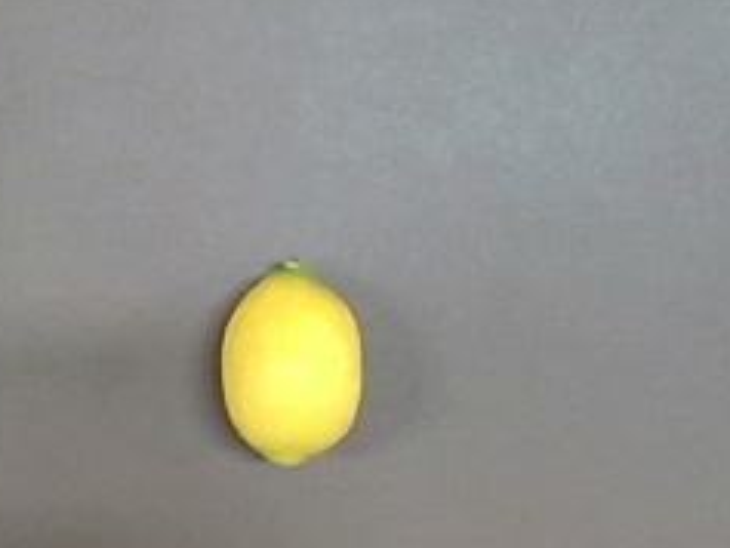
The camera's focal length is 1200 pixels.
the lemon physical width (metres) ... 0.073
